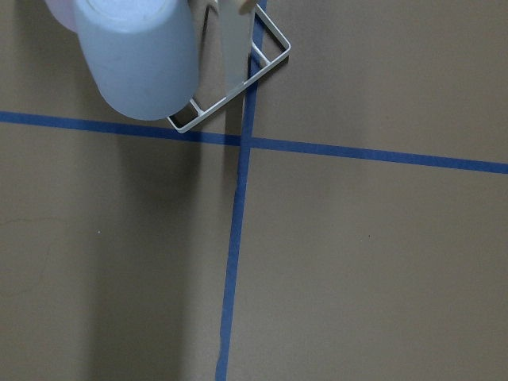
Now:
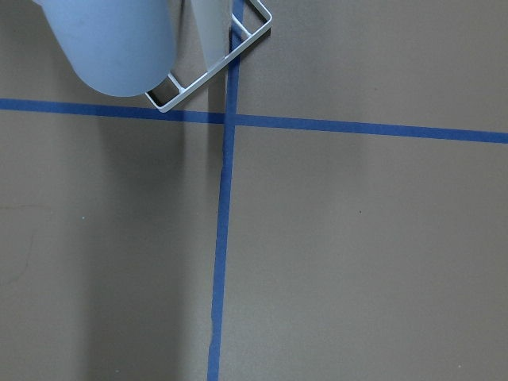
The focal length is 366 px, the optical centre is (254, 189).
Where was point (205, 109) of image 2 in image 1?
[222, 132]
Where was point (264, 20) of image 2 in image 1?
[283, 48]
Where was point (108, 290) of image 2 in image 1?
[120, 303]
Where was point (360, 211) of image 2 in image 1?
[368, 236]
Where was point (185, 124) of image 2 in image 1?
[202, 144]
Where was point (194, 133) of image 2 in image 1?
[210, 154]
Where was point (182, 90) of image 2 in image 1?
[201, 113]
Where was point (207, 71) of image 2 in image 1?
[226, 96]
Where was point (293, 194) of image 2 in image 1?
[304, 216]
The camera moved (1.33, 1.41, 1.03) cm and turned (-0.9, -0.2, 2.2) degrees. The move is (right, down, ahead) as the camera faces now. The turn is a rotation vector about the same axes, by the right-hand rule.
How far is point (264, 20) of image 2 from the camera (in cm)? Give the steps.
Match in image 1: (283, 48)
Lens distortion: small
Without the rotation = (283, 48) rotated by (0.9, 0.2, -2.2) degrees = (279, 40)
Shift in y = 40 − 20 = 20 px
Pixels from centre = 40 − 189 = -149 px
Depth = (focal length × move down − pixels from centre × move ahead) / shift = (366 × 1.41 − (-149) × 1.03) / 20 = (516.06 − (-153.47)) / 20 = 669.53 / 20 = 33.5 cm
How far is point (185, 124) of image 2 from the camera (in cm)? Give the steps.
Match in image 1: (202, 144)
Lens distortion: small
Without the rotation = (202, 144) rotated by (0.9, 0.2, -2.2) degrees = (201, 140)
Shift in x = 201 − 185 = 16 px
Pixels from centre = 201 − 254 = -53 px
Depth = (focal length × move right − pixels from centre × move ahead) / shift = (366 × 1.33 − (-53) × 1.03) / 16 = (486.78 − (-54.59)) / 16 = 541.37 / 16 = 33.8 cm
